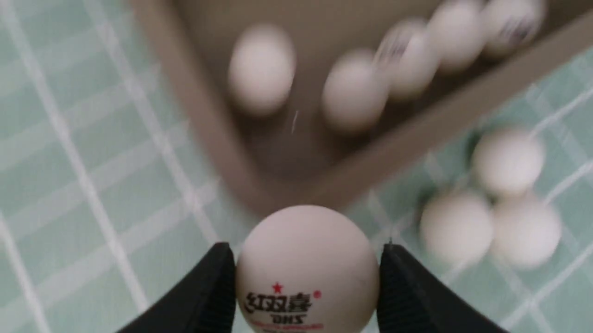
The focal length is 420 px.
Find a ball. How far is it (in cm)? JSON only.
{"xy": [307, 266], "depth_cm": 10.3}
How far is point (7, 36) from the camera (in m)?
0.249
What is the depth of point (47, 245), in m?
0.222
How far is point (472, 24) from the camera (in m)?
0.244
